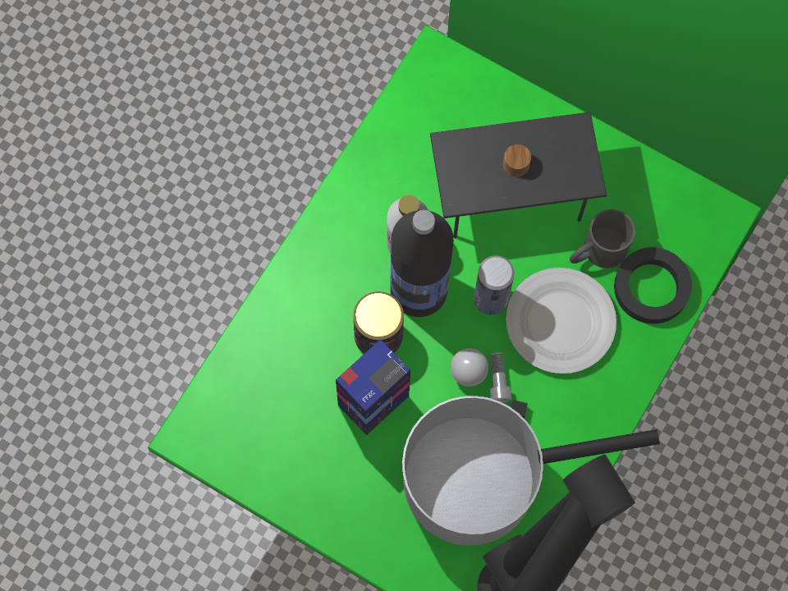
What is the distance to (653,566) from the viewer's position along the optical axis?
3.233 metres

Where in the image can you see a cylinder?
(516, 160)

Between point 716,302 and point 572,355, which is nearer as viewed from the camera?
point 572,355

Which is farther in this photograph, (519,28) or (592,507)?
(519,28)

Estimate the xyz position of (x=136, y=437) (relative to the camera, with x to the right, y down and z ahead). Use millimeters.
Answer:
(-493, 271, 3301)

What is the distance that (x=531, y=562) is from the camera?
2.060 meters

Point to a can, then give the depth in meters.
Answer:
(378,321), 2.511 meters

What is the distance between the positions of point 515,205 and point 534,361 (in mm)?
240

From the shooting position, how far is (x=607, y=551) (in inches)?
127.61

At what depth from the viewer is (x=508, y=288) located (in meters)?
2.523

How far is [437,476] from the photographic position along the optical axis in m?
2.550

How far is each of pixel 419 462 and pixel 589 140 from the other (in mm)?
543

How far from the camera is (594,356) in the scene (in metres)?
2.598

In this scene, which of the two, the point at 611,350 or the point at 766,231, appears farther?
the point at 766,231

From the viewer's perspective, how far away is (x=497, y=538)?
2523 mm

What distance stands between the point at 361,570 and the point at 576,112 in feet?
2.629

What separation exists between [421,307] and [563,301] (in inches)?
8.84

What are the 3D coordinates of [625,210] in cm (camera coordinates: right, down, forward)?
(36.1, -13.2, 268.3)

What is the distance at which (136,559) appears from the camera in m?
3.230
